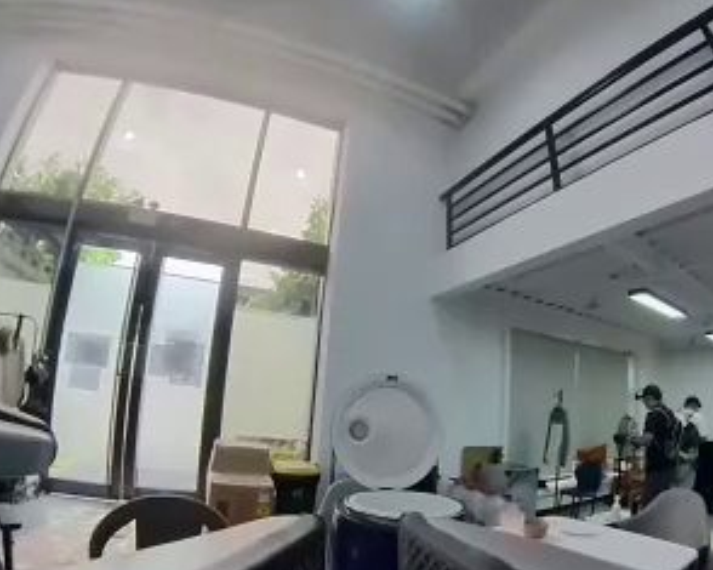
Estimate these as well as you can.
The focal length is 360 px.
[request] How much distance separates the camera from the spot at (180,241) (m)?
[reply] 3.82 m
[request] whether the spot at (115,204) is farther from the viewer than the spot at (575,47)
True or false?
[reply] true
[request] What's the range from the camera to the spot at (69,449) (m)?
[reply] 2.92 m
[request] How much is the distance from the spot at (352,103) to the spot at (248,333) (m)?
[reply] 3.37 m
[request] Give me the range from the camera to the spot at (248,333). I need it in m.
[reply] 3.91 m
